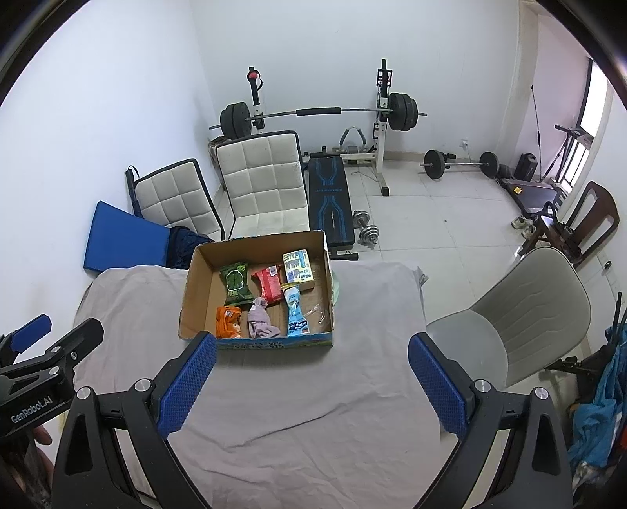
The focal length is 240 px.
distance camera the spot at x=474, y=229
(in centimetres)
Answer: Roughly 160.3 centimetres from the viewpoint.
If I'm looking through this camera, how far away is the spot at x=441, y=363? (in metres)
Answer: I'd say 0.080 metres.
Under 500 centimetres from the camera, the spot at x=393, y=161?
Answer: Yes.
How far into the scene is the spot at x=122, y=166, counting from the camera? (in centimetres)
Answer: It's about 82.8 centimetres away.
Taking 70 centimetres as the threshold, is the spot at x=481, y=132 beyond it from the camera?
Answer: Yes.
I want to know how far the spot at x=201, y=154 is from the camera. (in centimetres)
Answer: Around 164.8 centimetres.
